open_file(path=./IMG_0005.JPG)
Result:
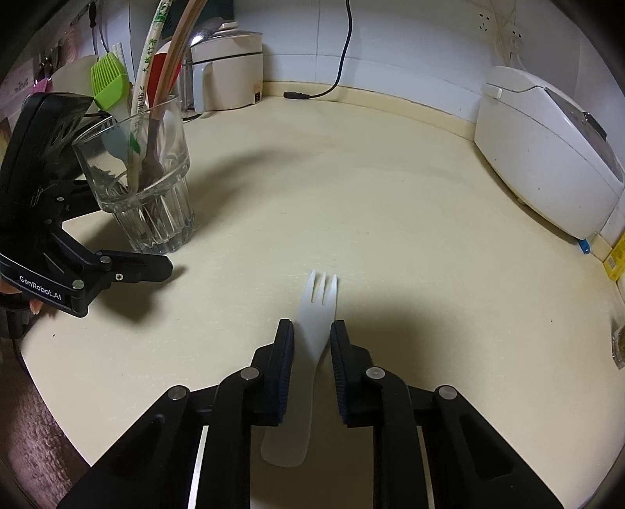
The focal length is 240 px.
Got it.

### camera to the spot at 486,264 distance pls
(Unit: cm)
17.3

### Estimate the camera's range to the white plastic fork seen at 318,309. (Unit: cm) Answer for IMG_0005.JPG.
14.0

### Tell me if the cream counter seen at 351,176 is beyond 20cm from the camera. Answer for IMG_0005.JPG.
Yes.

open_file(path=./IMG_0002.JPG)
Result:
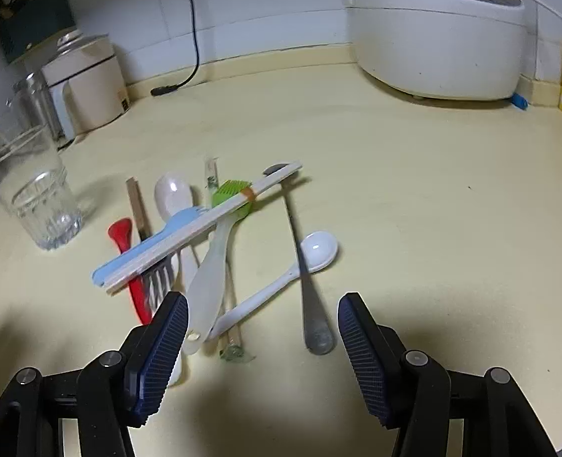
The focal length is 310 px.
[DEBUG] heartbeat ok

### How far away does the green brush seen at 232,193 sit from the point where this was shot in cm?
24.3

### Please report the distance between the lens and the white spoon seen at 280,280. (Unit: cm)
17.4

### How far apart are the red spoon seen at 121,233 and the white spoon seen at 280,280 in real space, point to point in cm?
15.7

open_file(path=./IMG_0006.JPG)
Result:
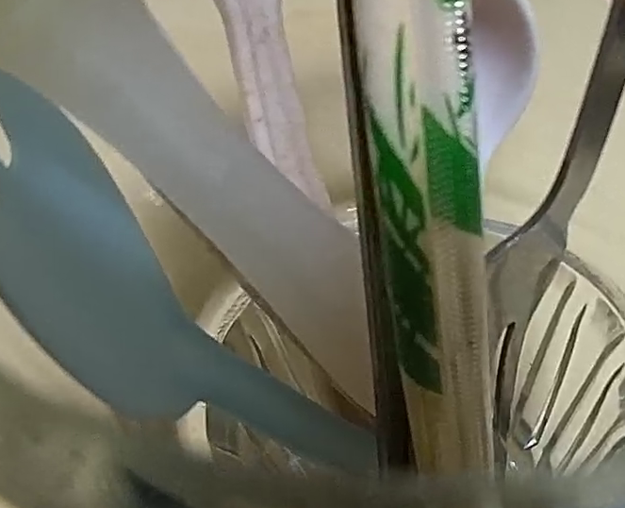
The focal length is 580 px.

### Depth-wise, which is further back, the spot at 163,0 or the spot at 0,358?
spot at 163,0

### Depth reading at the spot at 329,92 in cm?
24.0

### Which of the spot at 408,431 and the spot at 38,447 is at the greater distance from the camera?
spot at 38,447

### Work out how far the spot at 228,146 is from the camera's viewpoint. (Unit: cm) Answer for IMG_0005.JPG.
29.9

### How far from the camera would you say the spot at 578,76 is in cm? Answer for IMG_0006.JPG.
23.4

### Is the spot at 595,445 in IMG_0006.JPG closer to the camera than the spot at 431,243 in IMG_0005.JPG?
Yes.

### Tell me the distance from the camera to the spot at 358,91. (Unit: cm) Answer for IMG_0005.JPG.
45.2

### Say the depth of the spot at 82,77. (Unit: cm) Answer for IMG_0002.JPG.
44.8

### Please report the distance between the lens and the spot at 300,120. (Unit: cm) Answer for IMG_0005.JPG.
37.7

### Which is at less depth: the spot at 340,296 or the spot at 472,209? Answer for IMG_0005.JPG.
spot at 340,296

